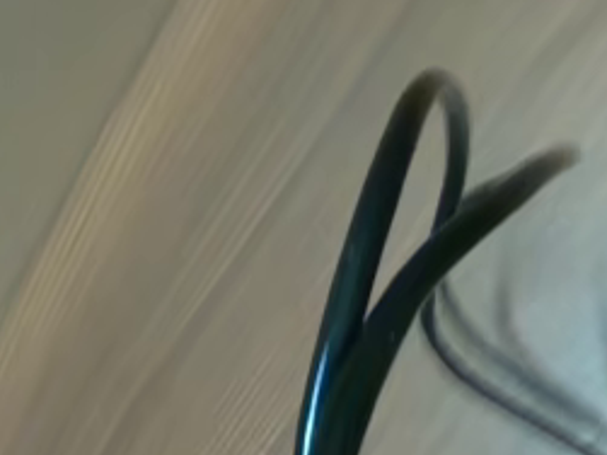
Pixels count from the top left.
Measured from the camera, is the spot at (579,189) farther than the spot at (18,219)?
1: No 2: Yes
Answer:
1
Can you tell if the spot at (172,61) is more than 100 cm away from the camera?
1: No 2: Yes
Answer:
1
Depth-wise, which is further back, the spot at (378,415) or the spot at (201,306)?
1: the spot at (378,415) 2: the spot at (201,306)
Answer:
2
